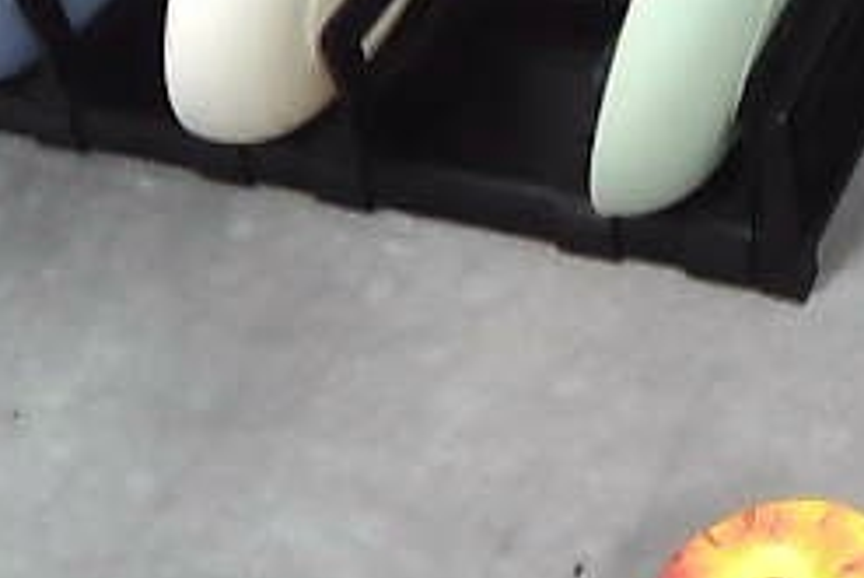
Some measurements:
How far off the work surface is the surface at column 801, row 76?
Approx. 76 millimetres.
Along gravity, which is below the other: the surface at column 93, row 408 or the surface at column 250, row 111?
The surface at column 93, row 408.
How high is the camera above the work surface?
Approx. 381 millimetres.
